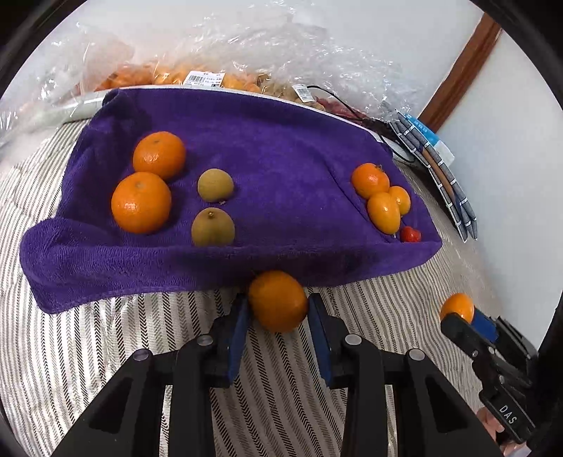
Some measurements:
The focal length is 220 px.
object width the mandarin - 3 cm
direct distance the mandarin at [277, 302]–the purple towel at [281, 148] - 17 cm
the mandarin z distance from camera - 11 cm
